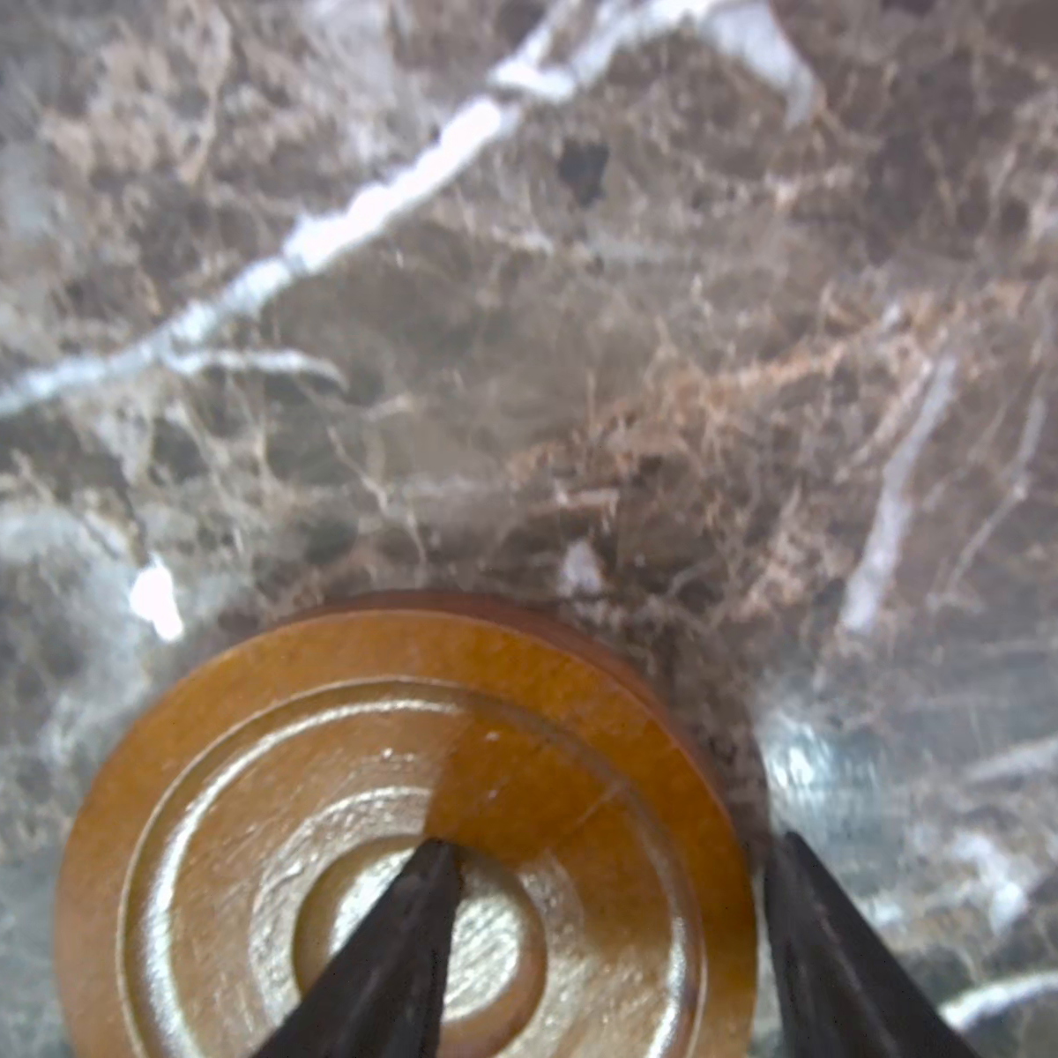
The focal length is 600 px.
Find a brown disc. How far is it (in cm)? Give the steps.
Location: (404, 718)
Opposite edges: (74, 826), (731, 826)
Apparent size = 731 − 74 = 657 px
True size ≈ 9.6 cm
Depth = focal length × true size / apparent size = 600 × 9.6 / 657 = 8.8 cm
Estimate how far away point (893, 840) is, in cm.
10.3
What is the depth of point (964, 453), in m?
0.094
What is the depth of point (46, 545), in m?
0.093
